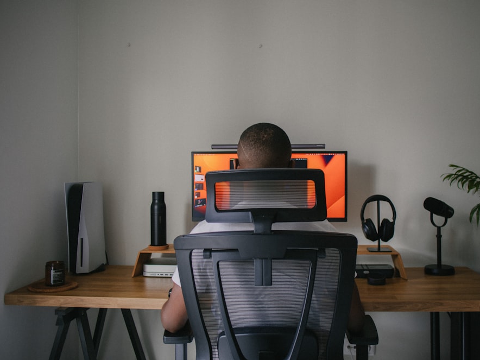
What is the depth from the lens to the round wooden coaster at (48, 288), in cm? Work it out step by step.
Edge pixels: (27, 287), (77, 287)
Physical size across the view ≈ 22.8 cm
Size in the image = 77 - 27 = 50 px
Focal length ≈ 370 px
Depth = focal length · physical size / size in the image = 370 · 22.8 / 50 = 168.7 cm
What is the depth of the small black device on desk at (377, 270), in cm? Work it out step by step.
Edge pixels: (355, 271), (394, 271)
Physical size across the view ≈ 19.8 cm
Size in the image = 394 - 355 = 39 px
Depth = focal length · physical size / size in the image = 370 · 19.8 / 39 = 187.8 cm
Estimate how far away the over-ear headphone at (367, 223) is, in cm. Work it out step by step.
Edge pixels: (378, 194), (378, 240)
Physical size across the view ≈ 23.6 cm
Size in the image = 240 - 194 = 46 px
Depth = focal length · physical size / size in the image = 370 · 23.6 / 46 = 189.8 cm
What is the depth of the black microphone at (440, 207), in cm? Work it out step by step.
Edge pixels: (423, 202), (454, 213)
Physical size across the view ≈ 17.1 cm
Size in the image = √((454 - 423)² + (213 - 202)²) = 33 px
Depth = focal length · physical size / size in the image = 370 · 17.1 / 33 = 191.7 cm
